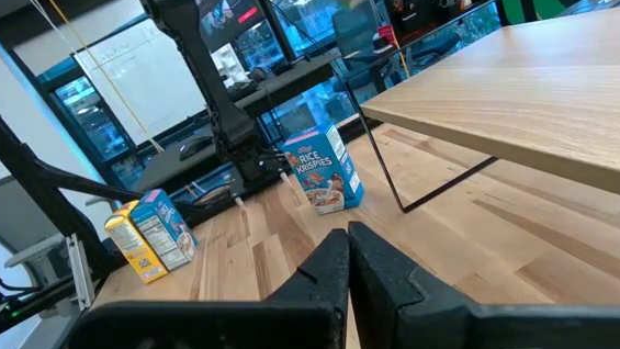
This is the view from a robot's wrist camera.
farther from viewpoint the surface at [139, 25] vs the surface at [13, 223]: surface at [139, 25]
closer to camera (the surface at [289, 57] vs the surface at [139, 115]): surface at [289, 57]
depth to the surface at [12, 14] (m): 3.10
